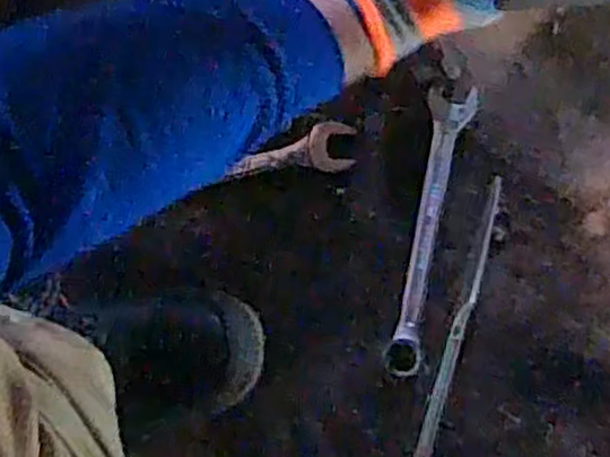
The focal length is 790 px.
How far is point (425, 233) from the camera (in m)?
0.631
